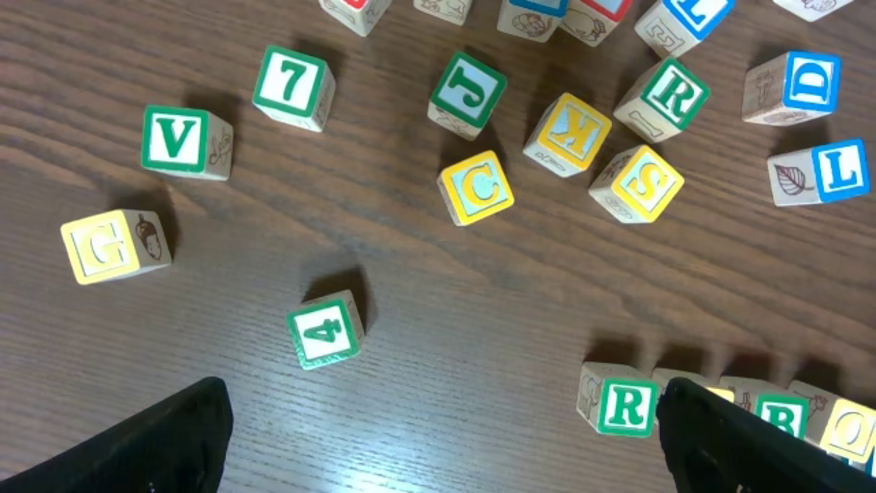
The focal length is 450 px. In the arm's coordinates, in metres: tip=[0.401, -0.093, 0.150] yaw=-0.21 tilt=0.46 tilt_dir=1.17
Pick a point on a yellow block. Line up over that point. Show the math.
Yellow block: at (99, 240)
Going straight down, the gripper lands at: (411, 305)
Offset right in the image ≈ -0.151 m
Offset up in the image ≈ 0.034 m
Image right, in the arm's axes = (cos(yaw), sin(yaw)) = (cos(-0.21), sin(-0.21)) = (0.978, -0.208)
Image up, in the arm's axes = (-sin(yaw), cos(yaw)) = (0.208, 0.978)
Move = offset right × image right + offset up × image up = -0.151 × (0.978, -0.208) + 0.034 × (0.208, 0.978) = (-0.141, 0.065) m
Goal = tip + move = (0.401, -0.093) + (-0.141, 0.065) = (0.260, -0.028) m
Distance to move = √((-0.141)² + 0.065²) = 0.155 m
Lined up already (within 0.02 m)? 0.155 ≥ 0.02, so no
